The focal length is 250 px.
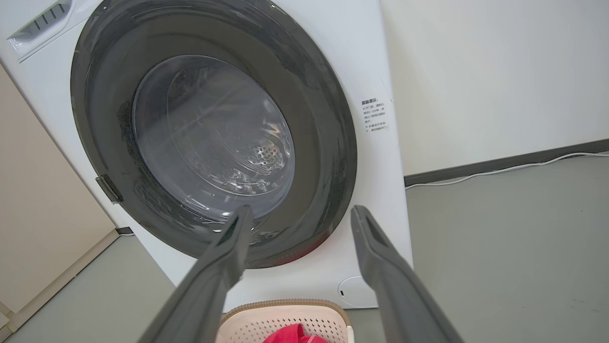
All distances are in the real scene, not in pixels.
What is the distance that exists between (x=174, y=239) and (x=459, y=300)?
629mm

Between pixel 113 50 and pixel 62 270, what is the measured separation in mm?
1177

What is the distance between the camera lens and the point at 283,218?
0.43 metres

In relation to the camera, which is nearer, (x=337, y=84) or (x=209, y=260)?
(x=209, y=260)

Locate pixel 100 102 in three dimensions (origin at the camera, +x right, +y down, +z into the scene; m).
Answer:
(-0.335, -0.113, 0.385)

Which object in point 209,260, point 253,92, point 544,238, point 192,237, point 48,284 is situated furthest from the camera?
point 48,284

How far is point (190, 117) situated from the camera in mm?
437

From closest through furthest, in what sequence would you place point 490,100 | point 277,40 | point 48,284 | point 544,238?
point 277,40
point 544,238
point 490,100
point 48,284

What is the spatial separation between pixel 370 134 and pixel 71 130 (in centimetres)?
55.1

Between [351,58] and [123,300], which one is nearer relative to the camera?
[351,58]

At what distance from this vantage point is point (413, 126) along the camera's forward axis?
83.6 cm

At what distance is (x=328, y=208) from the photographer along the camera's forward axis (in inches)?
15.29

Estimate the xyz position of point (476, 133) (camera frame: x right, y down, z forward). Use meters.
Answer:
(0.569, -0.126, 0.818)

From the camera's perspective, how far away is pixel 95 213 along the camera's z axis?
1126 mm

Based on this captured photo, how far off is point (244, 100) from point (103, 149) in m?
0.27

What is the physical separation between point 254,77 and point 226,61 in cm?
4.4

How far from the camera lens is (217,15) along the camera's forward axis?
0.29 metres

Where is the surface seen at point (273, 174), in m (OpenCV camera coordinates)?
(-0.057, 0.007, 0.448)

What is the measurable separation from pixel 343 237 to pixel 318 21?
35.1 cm

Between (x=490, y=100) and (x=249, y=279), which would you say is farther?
(x=490, y=100)

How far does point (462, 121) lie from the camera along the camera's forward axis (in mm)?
806

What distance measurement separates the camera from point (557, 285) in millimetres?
505

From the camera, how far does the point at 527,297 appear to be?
0.50 m
